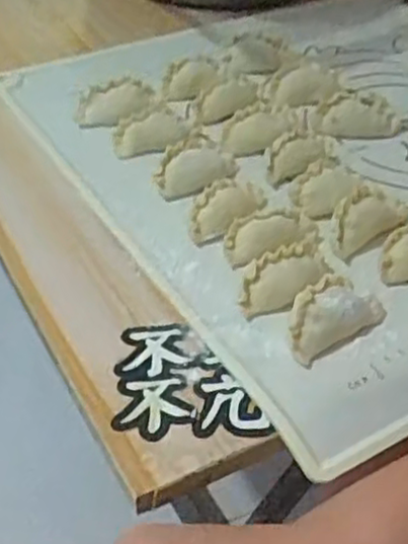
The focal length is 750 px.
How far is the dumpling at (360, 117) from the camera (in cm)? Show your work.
Opposite edges: (320, 118), (401, 120)
Physical size ~ 5.6 cm
Size in pixels = sqrt((401 - 320)**2 + (120 - 118)**2) = 81 px
Distance = focal length * physical size / size in pixels = 750 * 5.6 / 81 = 51.9 cm
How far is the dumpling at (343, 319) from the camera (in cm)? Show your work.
Opposite edges: (291, 351), (378, 299)
Physical size ~ 5.2 cm
Size in pixels = sqrt((378 - 291)**2 + (351 - 299)**2) = 101 px
Distance = focal length * physical size / size in pixels = 750 * 5.2 / 101 = 38.6 cm
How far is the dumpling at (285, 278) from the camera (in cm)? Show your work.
Opposite edges: (238, 303), (323, 255)
Physical size ~ 5.2 cm
Size in pixels = sqrt((323 - 238)**2 + (303 - 255)**2) = 98 px
Distance = focal length * physical size / size in pixels = 750 * 5.2 / 98 = 39.8 cm
